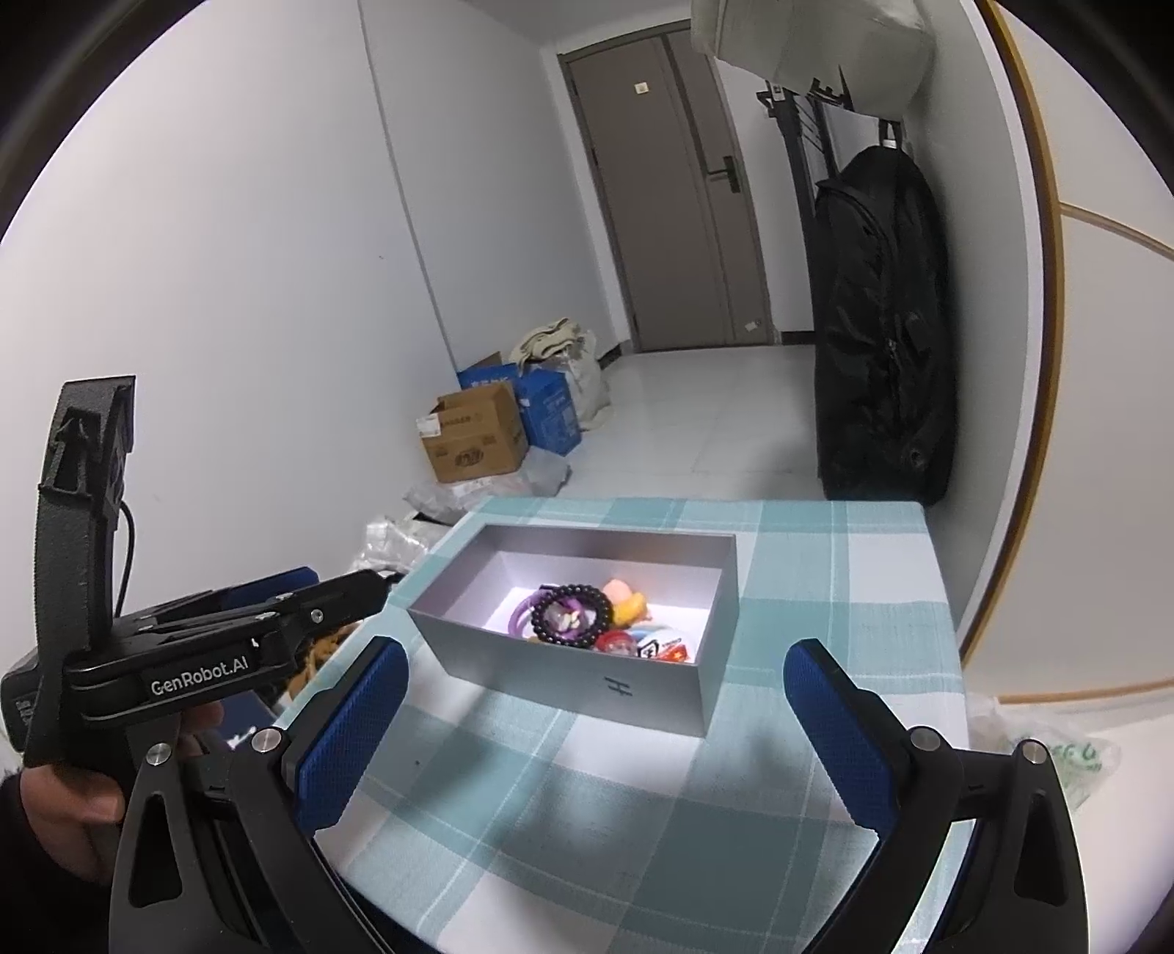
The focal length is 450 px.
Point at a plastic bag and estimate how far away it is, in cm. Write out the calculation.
Position in the image: (544, 472)
Endpoints: (418, 510), (567, 463)
Size in the image = sqrt((567 - 418)^2 + (510 - 463)^2) = 156 px
Real size ≈ 47.0 cm
Depth = focal length * real size / size in the image = 450 * 47.0 / 156 = 135.6 cm
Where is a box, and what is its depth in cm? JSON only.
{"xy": [687, 574], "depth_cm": 27.7}
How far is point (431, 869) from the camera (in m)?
0.164
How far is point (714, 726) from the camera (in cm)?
21.3
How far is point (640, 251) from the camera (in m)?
2.253
